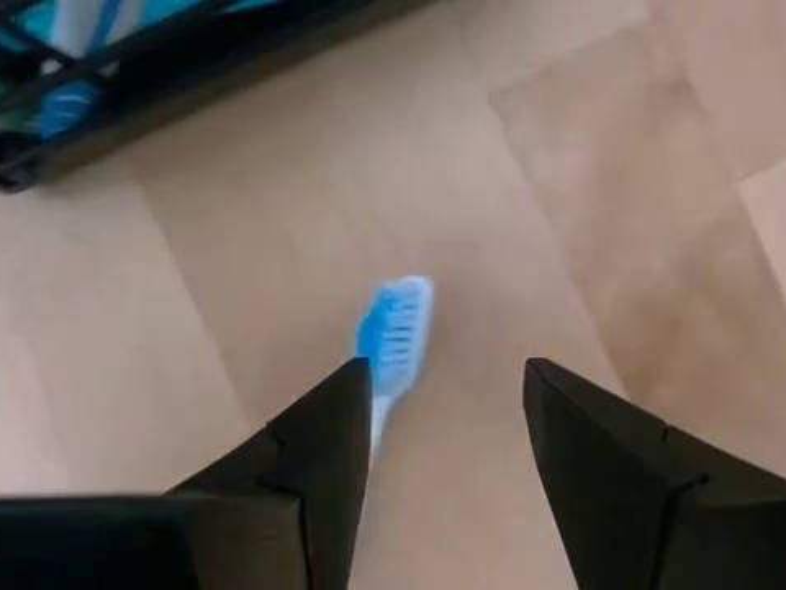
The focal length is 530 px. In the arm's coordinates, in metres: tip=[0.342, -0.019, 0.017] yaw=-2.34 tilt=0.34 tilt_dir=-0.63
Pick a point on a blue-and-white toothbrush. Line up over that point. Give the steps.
Blue-and-white toothbrush: pixel (393, 335)
Going straight down, the gripper lands at: (452, 358)
Offset right in the image ≈ -0.014 m
Offset up in the image ≈ 0.007 m
Image right, in the arm's axes = (cos(yaw), sin(yaw)) = (cos(-2.34), sin(-2.34)) = (-0.696, -0.718)
Image up, in the arm's axes = (-sin(yaw), cos(yaw)) = (0.718, -0.696)
Move = offset right × image right + offset up × image up = -0.014 × (-0.696, -0.718) + 0.007 × (0.718, -0.696) = (0.015, 0.005) m
Target = tip + move = (0.342, -0.019) + (0.015, 0.005) = (0.357, -0.014) m
Length of the move = √(0.015² + 0.005²) = 0.016 m
Lined up before the move (within 0.02 m)? 0.016 < 0.02, so yes
